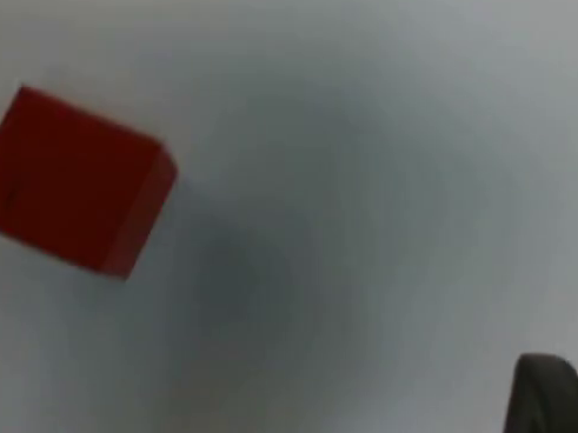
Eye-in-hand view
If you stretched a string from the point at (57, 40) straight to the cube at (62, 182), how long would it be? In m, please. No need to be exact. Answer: Approx. 0.09 metres
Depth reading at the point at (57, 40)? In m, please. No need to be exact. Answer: Approx. 0.30 metres
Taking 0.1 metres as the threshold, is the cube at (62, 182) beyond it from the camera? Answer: Yes
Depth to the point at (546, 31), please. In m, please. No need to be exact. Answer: Approx. 0.31 metres
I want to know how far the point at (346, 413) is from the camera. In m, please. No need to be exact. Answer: Approx. 0.28 metres
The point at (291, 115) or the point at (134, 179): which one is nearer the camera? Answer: The point at (134, 179)
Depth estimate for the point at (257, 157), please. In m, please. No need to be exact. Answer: Approx. 0.30 metres
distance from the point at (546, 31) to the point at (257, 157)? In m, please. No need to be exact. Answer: Approx. 0.14 metres
